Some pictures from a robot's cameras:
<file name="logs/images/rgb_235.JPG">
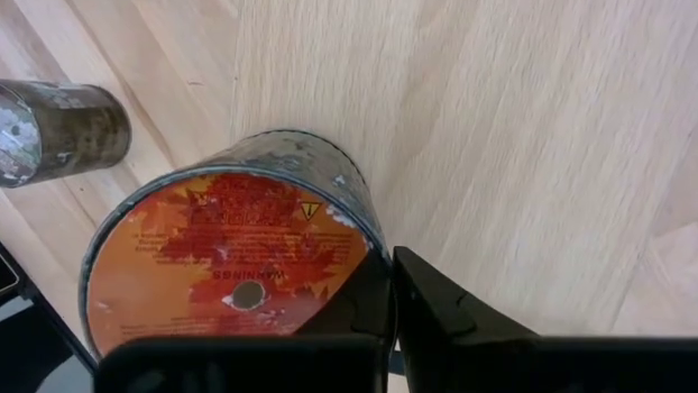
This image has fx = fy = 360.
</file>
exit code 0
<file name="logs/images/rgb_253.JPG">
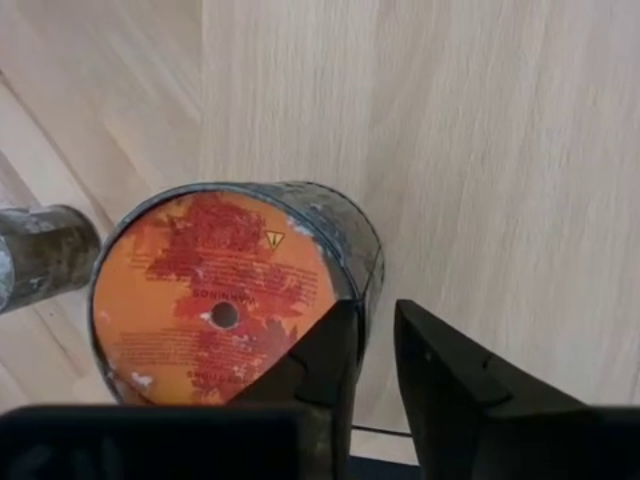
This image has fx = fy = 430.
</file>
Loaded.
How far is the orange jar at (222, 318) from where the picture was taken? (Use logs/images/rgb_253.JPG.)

~0.119 metres

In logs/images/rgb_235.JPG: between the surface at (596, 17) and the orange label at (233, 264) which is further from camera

The surface at (596, 17)

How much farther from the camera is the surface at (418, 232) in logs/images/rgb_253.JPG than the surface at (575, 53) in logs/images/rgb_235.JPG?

0.046 metres

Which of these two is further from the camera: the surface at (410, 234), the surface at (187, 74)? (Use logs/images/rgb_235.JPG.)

The surface at (187, 74)

